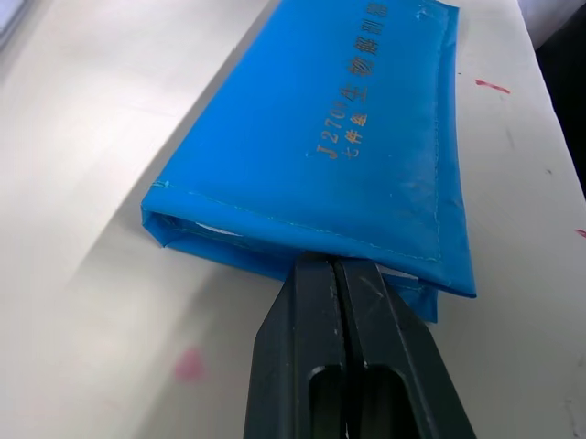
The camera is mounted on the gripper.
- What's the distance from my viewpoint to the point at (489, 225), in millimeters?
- 128 millimeters.
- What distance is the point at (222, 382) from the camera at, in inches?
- The depth is 3.3 inches.
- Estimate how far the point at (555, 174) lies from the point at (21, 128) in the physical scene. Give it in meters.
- roughly 0.206 meters
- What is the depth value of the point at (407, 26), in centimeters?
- Approximately 16.5 centimeters.
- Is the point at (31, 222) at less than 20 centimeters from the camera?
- Yes
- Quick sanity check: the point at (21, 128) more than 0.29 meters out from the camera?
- No
